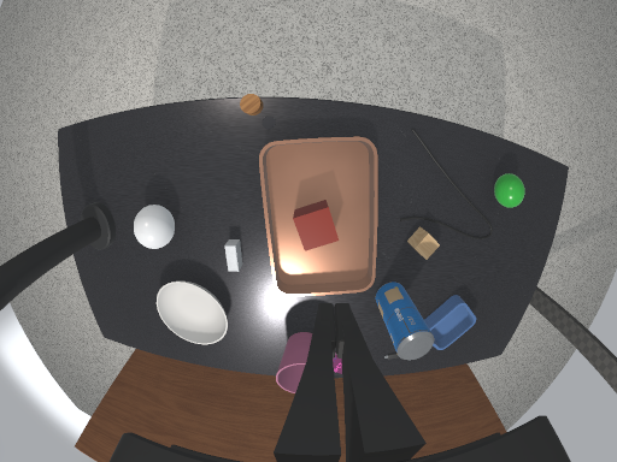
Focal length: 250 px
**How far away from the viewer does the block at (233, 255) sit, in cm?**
34

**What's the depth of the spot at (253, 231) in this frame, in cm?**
36

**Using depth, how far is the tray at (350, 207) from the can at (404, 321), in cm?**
18

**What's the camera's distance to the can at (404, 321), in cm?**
29

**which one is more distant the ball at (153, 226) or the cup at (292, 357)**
cup

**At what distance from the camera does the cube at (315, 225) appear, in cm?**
31

